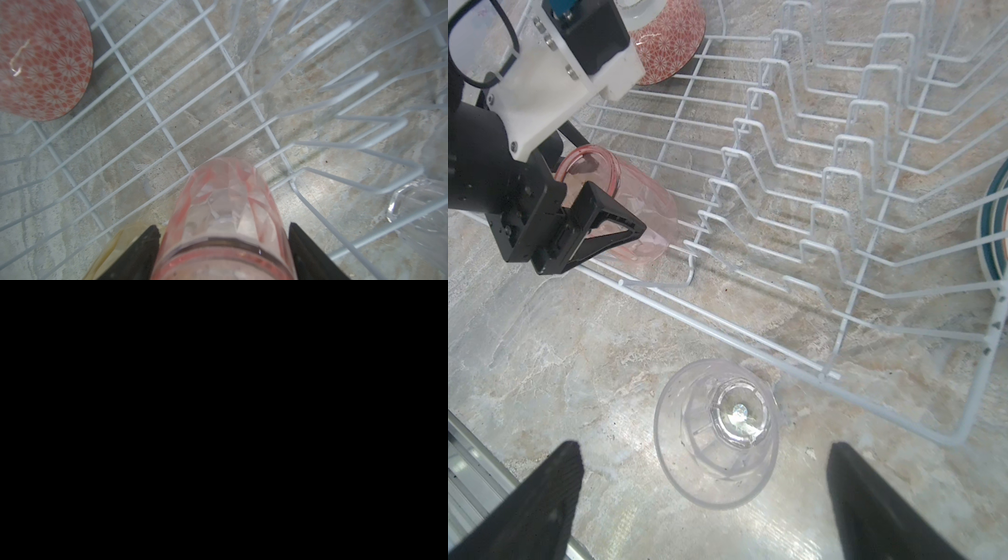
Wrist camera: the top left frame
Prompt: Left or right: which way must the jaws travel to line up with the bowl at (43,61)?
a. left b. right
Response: a.

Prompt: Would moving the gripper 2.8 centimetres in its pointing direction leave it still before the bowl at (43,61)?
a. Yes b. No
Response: a.

